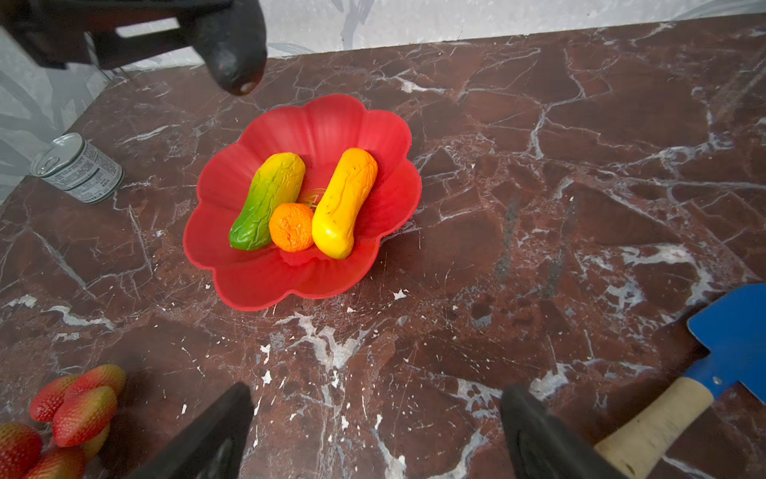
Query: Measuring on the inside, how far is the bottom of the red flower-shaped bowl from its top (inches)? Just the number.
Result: 2
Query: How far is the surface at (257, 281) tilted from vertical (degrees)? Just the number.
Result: 45
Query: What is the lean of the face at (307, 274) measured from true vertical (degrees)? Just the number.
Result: 48
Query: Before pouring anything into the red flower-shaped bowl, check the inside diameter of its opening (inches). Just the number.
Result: 9
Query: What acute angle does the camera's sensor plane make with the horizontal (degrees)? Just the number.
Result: 30
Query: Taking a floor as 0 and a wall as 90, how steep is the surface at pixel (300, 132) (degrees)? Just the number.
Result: 51
